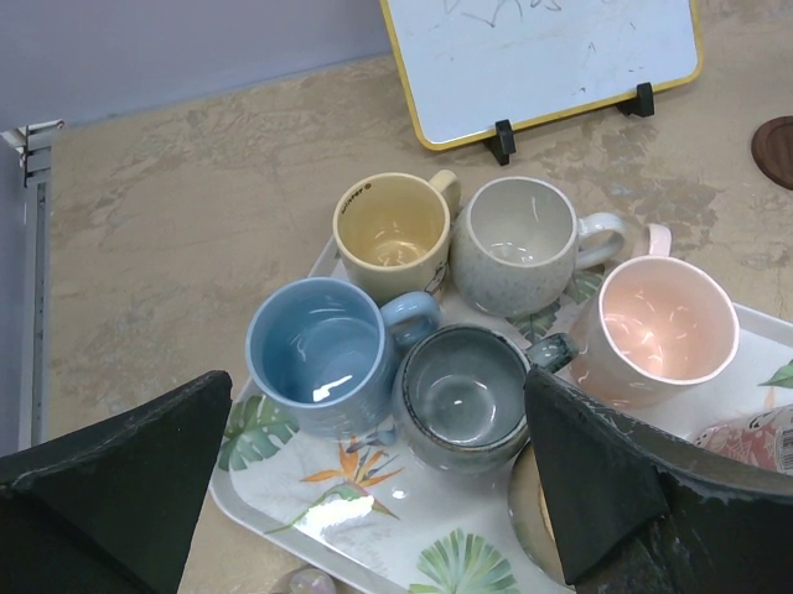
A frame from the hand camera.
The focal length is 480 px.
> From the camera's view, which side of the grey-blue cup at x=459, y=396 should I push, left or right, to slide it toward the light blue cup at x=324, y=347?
right
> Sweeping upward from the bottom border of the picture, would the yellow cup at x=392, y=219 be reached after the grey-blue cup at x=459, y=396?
yes
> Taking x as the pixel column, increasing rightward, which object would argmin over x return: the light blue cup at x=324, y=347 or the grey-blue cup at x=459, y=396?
the light blue cup
